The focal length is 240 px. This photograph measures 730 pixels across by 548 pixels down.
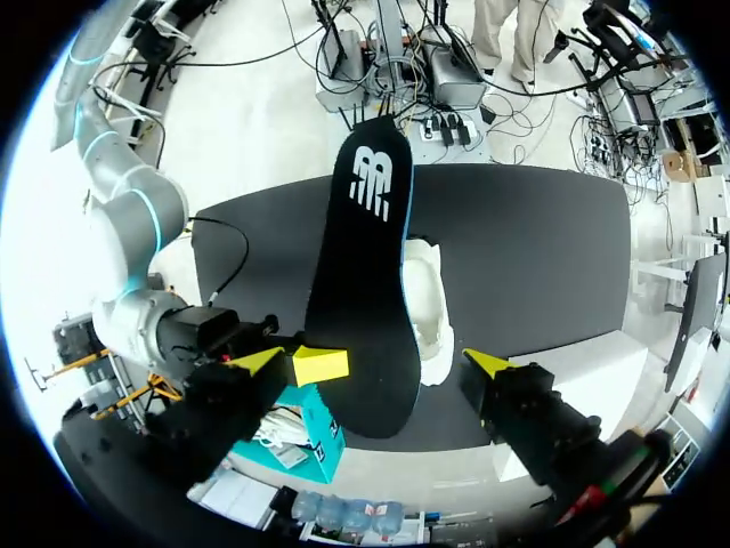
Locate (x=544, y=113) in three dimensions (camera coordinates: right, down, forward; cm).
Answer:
(105.2, -93.6, 92.6)

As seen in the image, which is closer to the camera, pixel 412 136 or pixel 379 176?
pixel 379 176

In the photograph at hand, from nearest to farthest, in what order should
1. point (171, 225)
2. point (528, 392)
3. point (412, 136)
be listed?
point (528, 392)
point (171, 225)
point (412, 136)

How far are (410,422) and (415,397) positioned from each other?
17.54 inches

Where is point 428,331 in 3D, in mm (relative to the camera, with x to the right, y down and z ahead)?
(94, 102, 374)

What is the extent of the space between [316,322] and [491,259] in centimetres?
37.6

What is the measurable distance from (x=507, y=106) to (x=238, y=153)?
171.2cm

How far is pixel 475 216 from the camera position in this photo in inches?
16.45

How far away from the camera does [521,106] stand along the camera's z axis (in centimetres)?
94.9

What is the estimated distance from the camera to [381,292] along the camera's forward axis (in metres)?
0.159

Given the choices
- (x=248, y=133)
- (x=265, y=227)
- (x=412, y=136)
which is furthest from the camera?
(x=248, y=133)

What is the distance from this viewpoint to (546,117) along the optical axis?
927 millimetres

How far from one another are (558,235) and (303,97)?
1520 millimetres

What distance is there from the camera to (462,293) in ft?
1.446

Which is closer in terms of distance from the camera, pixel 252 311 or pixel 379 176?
pixel 379 176

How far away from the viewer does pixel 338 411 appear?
0.582 ft

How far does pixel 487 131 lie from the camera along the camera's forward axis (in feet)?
3.364

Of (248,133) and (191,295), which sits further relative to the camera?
(191,295)

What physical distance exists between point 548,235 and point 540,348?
0.823 ft

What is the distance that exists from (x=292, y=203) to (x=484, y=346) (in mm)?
504

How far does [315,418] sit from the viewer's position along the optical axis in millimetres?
407

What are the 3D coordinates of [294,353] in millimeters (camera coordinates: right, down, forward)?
(-53, 60, 158)

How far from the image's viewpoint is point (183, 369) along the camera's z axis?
15.2cm
